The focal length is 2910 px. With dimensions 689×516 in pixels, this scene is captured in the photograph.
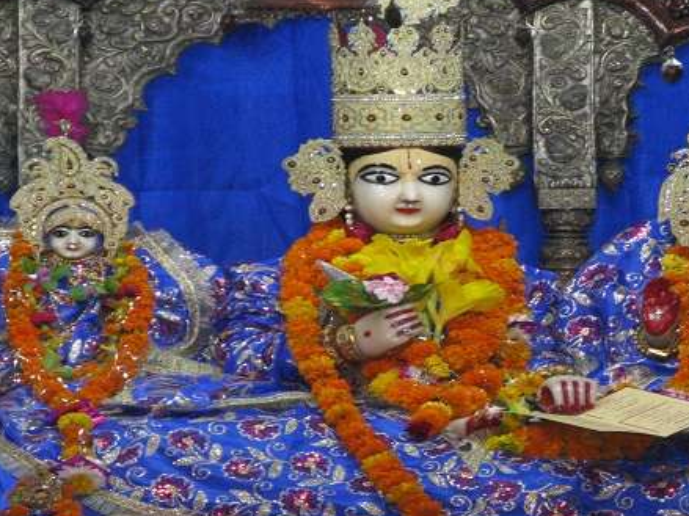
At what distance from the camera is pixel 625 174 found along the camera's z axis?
10.6m

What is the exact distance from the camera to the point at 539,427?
915cm

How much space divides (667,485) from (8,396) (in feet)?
7.31

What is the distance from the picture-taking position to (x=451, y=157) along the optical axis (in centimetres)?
974

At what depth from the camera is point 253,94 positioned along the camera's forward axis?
1060 cm

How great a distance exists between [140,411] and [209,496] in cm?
52

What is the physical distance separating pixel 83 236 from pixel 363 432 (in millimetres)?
1366

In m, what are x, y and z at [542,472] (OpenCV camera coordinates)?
(0.62, 0.67, 9.08)

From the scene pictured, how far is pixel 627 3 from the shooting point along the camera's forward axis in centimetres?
896

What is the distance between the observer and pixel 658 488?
9.07m

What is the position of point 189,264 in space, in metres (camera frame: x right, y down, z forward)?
(-0.54, 0.02, 10.07)

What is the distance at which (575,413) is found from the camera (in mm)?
9024

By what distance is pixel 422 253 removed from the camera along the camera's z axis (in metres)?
9.63

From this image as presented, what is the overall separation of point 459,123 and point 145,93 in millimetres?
1396

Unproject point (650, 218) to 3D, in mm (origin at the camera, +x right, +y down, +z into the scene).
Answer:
(1111, -142, 10579)

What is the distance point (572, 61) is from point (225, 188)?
134 centimetres

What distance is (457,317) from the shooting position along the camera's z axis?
958cm

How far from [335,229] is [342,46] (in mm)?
613
